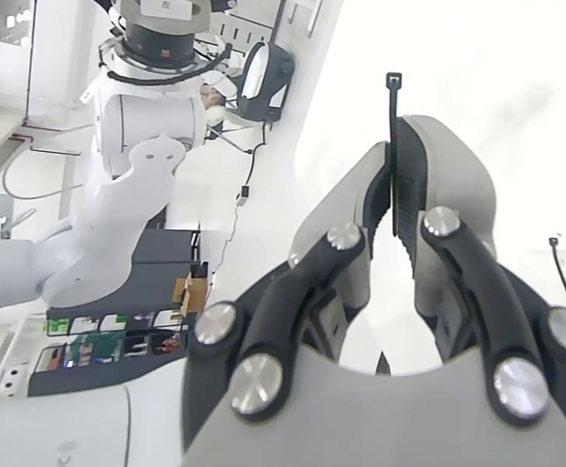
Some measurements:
Camera distance of the point at [532, 179] in inches?
Answer:
In this image, the depth of the point at [532, 179] is roughly 8.7 in.
Estimate the distance between the camera and the point at [464, 271]. I need it in inches.
Answer:
The range from the camera to the point at [464, 271] is 2.9 in.
What distance separates the point at [464, 226] from the point at [1, 341] in inches?
Answer:
The vector from the point at [464, 226] to the point at [1, 341] has a length of 250.6 in.
Could you work out the distance between the point at [464, 271] and the point at [532, 179] in inches?
Answer:
The 3D distance between the point at [464, 271] and the point at [532, 179] comes to 8.3 in.
Depth reading at the point at [464, 226] in inches?
Answer:
The distance from the camera to the point at [464, 226] comes out to 3.2 in.
So how far is the point at [185, 25] from the point at [282, 309] in inches?
Answer:
Measured point to point, the point at [185, 25] and the point at [282, 309] are 13.2 in apart.
At what distance from the camera does the point at [490, 105] appear in inches?
Answer:
The camera is separated from the point at [490, 105] by 10.1 in.
